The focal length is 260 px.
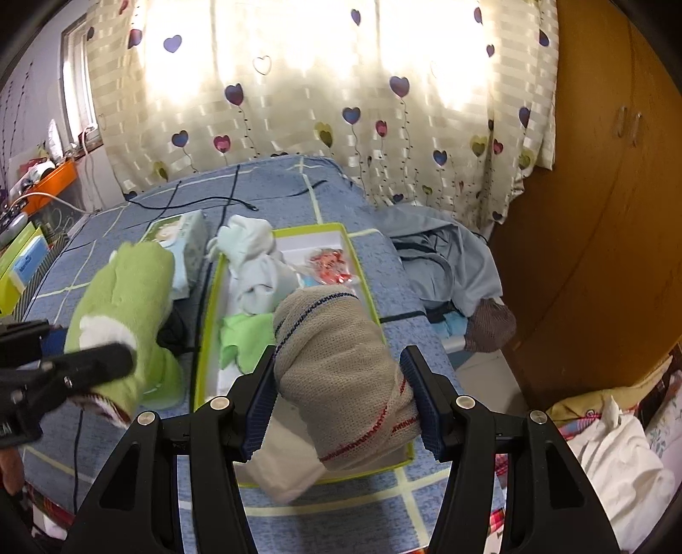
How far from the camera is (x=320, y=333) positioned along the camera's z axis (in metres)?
0.094

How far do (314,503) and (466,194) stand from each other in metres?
0.892

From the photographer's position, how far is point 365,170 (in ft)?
2.204

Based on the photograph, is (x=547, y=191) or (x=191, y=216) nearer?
(x=191, y=216)

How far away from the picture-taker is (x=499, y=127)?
561 millimetres

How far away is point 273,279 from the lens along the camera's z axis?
232mm

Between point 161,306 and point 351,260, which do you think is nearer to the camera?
point 161,306

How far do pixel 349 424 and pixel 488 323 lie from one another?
0.659 metres

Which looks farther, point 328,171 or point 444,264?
point 444,264

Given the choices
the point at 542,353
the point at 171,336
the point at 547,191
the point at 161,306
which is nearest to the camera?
the point at 161,306

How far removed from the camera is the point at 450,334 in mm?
626

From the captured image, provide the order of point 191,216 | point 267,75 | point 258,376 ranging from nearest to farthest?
1. point 258,376
2. point 191,216
3. point 267,75

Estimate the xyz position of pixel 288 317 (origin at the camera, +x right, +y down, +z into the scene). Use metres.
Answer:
(-0.020, 0.012, 0.101)

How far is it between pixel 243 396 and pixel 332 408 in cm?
3.1

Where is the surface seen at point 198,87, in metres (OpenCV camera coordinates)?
(-0.344, -0.487, 0.435)

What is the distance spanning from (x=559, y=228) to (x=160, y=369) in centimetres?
93.3

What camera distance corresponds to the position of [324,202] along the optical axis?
432mm

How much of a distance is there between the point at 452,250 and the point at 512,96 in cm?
50.8

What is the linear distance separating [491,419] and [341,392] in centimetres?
5.0

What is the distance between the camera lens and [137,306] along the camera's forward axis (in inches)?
4.27

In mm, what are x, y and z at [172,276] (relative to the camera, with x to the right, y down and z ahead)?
(-104, -6, 140)

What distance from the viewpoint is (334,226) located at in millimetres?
329

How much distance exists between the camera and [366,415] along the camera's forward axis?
0.074 metres
